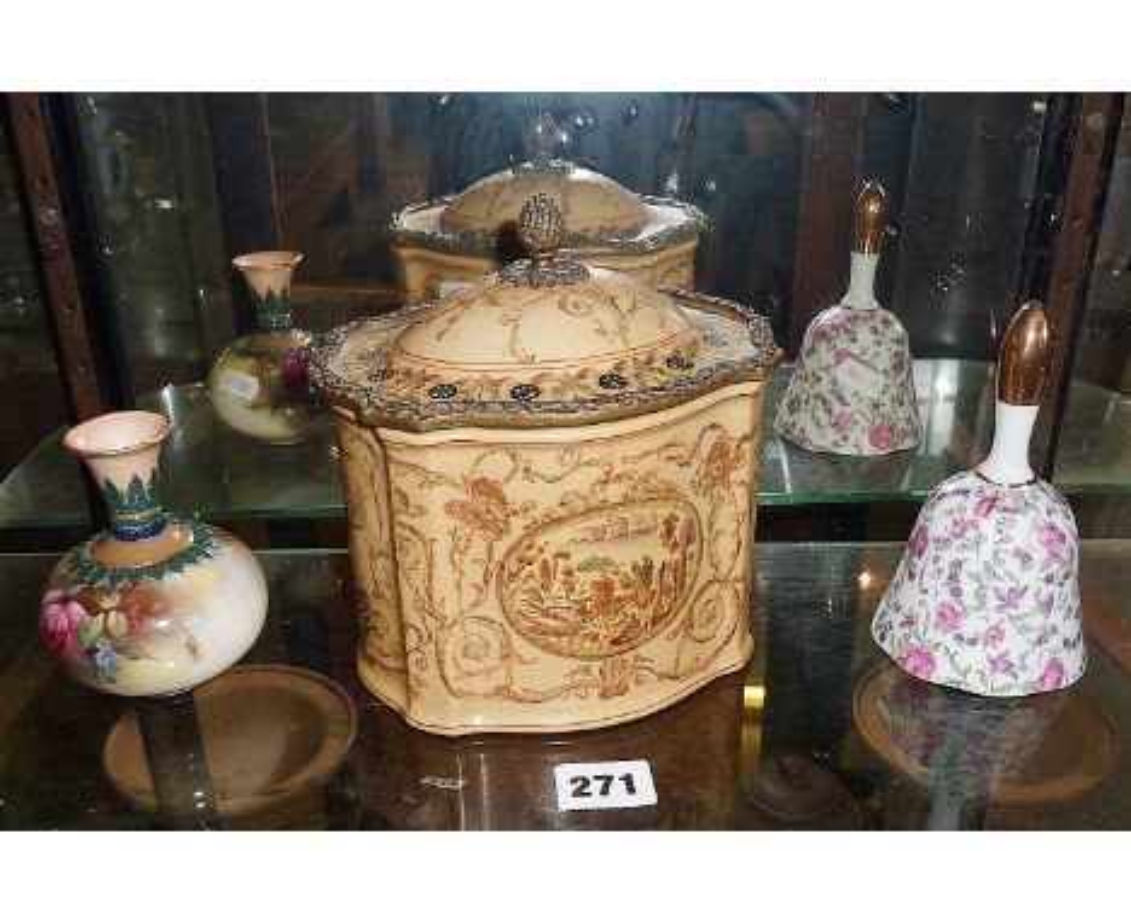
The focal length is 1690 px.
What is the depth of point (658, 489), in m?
0.636
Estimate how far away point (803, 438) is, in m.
0.804
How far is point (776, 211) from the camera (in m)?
0.795
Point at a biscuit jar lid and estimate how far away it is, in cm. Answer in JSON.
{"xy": [540, 344], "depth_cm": 62.6}
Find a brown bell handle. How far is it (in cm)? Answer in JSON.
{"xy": [1025, 356], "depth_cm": 63.4}
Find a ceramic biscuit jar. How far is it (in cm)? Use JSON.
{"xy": [549, 491], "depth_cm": 62.2}
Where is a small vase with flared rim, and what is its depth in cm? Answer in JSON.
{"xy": [148, 578], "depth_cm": 64.3}
